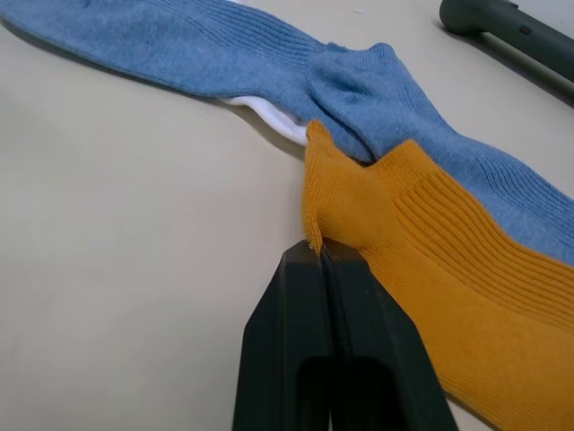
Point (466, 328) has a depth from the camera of 10.7 centimeters.
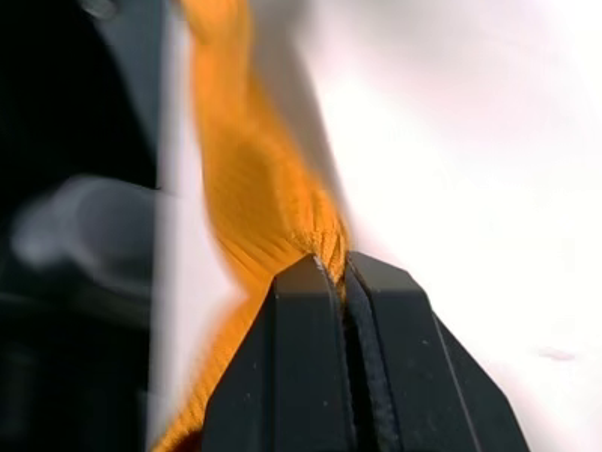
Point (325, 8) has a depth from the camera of 23.0 centimeters.
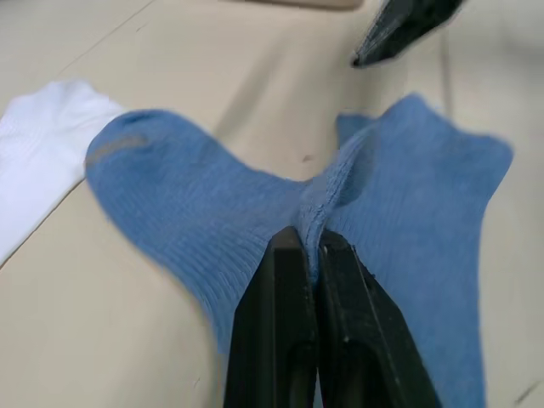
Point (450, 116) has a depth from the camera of 23.1 centimeters.
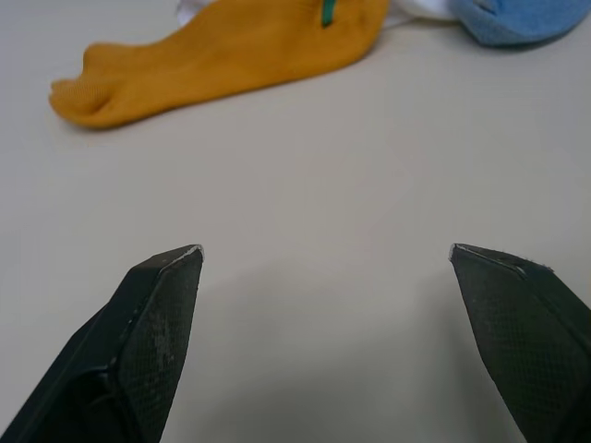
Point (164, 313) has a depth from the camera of 7.1 centimeters.
